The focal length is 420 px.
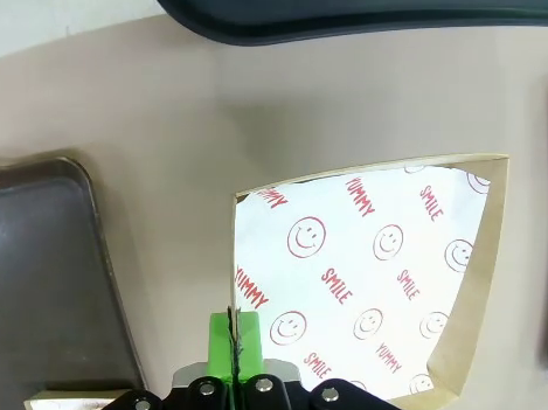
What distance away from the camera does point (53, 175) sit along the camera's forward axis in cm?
34.1

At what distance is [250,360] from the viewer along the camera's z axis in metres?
0.122

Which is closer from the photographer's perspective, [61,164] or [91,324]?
[61,164]

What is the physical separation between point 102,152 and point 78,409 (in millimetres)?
266

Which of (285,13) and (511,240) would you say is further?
(511,240)

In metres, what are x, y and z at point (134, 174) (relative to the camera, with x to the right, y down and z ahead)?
(-0.122, -0.027, 0.358)

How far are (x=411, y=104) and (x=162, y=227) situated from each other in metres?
0.259

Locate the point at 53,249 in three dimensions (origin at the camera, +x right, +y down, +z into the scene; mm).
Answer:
(-205, 42, 356)

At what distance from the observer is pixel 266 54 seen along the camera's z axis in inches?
13.94

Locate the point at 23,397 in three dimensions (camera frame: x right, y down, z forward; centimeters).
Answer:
(-27.9, 22.0, 38.5)

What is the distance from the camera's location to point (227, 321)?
143mm

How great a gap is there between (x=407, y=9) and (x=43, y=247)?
40.9cm

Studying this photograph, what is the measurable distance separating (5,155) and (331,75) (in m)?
0.310

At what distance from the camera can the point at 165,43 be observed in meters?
0.339

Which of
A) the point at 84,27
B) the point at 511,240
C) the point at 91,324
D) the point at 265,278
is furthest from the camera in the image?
the point at 511,240

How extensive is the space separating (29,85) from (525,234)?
53.6cm

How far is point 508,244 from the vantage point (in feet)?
1.400

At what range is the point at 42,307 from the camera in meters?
0.366

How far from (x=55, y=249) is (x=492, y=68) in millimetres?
465

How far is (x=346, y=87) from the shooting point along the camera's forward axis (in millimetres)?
371

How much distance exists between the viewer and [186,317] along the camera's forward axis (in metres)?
0.392

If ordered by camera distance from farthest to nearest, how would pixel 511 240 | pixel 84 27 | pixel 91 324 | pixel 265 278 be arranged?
pixel 511 240
pixel 91 324
pixel 84 27
pixel 265 278

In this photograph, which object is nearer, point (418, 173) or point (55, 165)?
point (418, 173)
